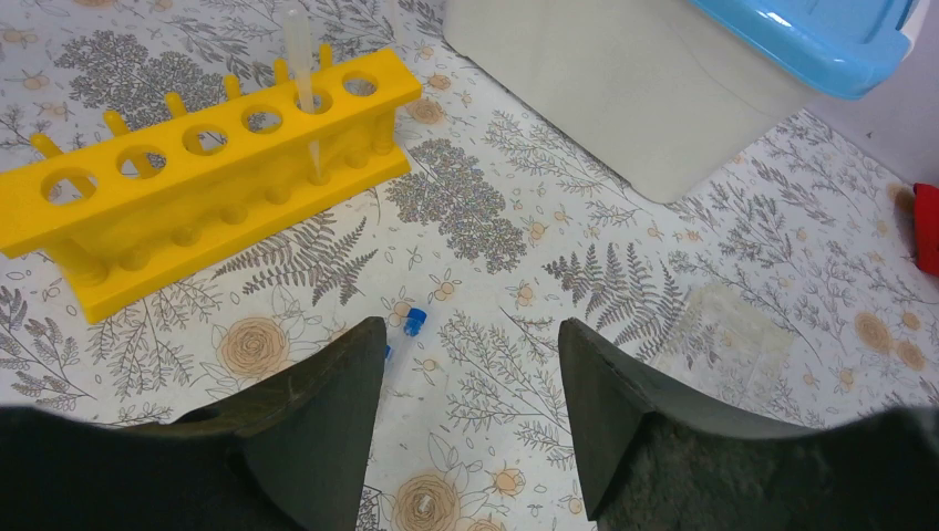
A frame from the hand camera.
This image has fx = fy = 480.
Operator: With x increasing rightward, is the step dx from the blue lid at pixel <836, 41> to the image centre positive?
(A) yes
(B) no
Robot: (B) no
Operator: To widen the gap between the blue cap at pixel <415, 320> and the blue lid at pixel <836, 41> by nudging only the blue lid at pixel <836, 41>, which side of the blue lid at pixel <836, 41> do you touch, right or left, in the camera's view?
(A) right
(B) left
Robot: (B) left
